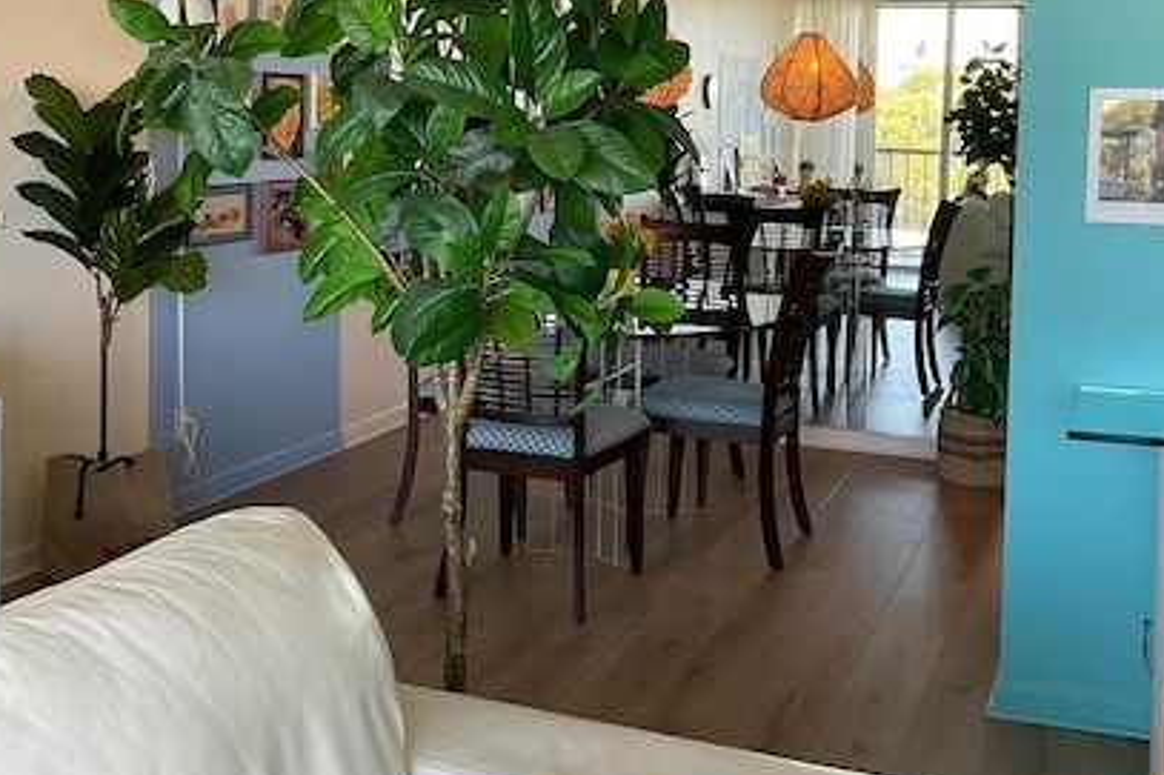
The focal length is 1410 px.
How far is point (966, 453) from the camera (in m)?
5.31
